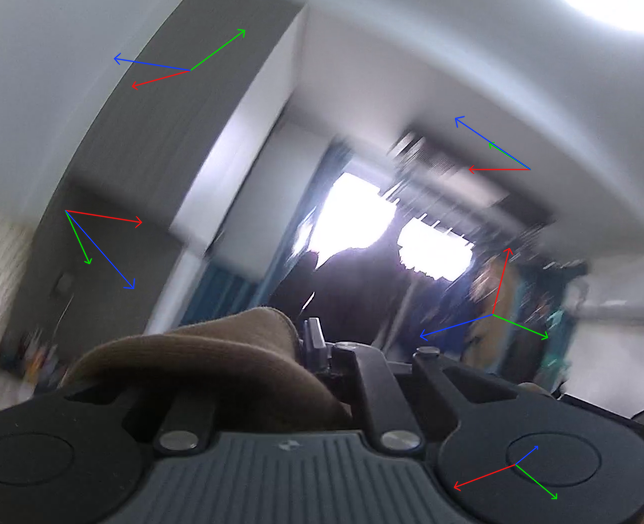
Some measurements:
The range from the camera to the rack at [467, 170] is 2.27 m.
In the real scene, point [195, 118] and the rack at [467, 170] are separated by 1.70 m, point to point.
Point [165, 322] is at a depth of 1.97 m.
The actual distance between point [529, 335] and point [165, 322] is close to 2.12 m.
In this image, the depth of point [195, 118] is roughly 1.42 m.
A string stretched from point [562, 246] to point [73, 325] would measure 3.32 m.
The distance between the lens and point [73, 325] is 1.58 m.
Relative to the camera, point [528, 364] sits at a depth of 1.86 m.
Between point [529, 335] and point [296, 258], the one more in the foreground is point [529, 335].
